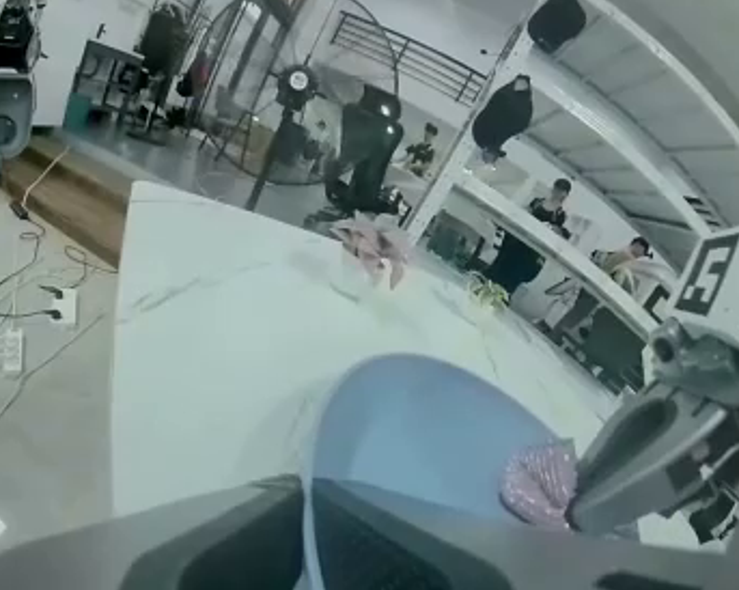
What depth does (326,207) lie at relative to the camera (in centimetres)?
268.6

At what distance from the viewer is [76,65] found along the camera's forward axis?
1559mm

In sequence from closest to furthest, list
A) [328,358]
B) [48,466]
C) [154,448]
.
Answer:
[154,448], [328,358], [48,466]

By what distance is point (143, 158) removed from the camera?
2.071m

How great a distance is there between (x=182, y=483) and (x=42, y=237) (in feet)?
5.879

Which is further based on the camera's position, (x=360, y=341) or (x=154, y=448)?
(x=360, y=341)

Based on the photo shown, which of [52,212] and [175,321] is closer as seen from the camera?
[175,321]

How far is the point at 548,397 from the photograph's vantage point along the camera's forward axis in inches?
17.59

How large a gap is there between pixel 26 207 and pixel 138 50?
234.5 cm

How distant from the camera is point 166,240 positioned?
0.227 meters

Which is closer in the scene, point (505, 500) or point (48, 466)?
point (505, 500)

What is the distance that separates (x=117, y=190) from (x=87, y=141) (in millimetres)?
982

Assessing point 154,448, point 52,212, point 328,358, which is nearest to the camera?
point 154,448

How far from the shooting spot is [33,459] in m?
0.496

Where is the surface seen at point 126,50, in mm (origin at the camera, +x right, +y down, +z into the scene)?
(-2165, -2444, 2176)

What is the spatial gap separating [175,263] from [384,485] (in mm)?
199

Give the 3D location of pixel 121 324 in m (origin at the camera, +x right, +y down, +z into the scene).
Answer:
(-0.122, 0.013, 0.132)

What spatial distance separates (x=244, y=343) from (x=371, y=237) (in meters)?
0.171

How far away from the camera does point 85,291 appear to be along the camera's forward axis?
1027 mm

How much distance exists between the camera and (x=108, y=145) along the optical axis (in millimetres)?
1926

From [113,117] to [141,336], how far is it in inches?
150.17

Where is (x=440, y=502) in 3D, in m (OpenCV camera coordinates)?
(0.042, 0.111, 0.157)

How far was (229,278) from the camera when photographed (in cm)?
23.2
